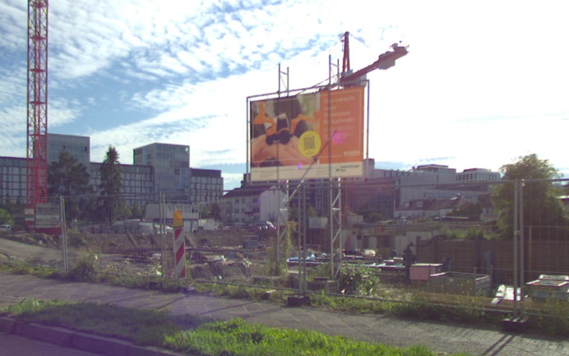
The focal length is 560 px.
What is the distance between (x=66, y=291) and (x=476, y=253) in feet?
119

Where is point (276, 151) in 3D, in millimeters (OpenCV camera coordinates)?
(-222, -603, 13365)

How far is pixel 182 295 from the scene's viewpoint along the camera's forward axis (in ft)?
34.9

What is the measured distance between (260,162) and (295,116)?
1.34 metres

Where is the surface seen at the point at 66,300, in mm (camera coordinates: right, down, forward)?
(-3862, 2095, 9471)

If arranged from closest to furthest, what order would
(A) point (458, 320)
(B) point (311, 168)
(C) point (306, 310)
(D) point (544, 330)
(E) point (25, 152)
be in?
(D) point (544, 330)
(A) point (458, 320)
(C) point (306, 310)
(B) point (311, 168)
(E) point (25, 152)

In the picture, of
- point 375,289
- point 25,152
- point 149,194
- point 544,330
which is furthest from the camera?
point 25,152

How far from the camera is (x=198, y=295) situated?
10.6m

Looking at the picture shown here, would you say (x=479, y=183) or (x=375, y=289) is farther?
(x=375, y=289)

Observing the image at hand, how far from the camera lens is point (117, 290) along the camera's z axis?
11213 mm

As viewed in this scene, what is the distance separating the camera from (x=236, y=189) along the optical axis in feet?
35.0

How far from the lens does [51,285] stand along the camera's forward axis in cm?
1180

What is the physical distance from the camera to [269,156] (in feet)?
44.1

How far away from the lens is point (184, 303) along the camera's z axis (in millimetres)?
9526

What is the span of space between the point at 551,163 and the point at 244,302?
38427mm

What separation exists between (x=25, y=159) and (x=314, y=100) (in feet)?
242

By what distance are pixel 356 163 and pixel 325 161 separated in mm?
737

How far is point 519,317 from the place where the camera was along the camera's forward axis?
25.6 feet

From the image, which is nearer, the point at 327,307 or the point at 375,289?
the point at 327,307

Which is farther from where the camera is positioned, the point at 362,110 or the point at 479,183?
the point at 362,110

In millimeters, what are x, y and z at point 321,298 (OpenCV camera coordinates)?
(630, 2023, 9720)

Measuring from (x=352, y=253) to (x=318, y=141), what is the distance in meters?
65.2

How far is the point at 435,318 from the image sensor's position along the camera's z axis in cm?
851
